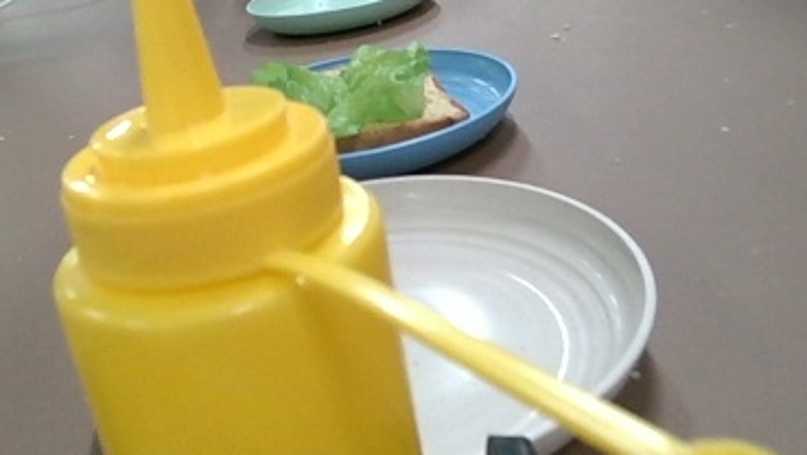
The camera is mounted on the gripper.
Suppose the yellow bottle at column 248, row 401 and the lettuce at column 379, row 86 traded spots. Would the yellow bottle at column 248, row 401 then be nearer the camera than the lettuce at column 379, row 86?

no

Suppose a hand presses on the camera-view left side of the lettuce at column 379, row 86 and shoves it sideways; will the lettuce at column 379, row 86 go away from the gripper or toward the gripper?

away from the gripper

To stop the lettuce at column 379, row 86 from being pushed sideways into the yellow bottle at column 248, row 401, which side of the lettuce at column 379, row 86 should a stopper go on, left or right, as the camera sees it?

left

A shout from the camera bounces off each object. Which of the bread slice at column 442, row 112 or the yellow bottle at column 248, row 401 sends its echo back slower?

the bread slice

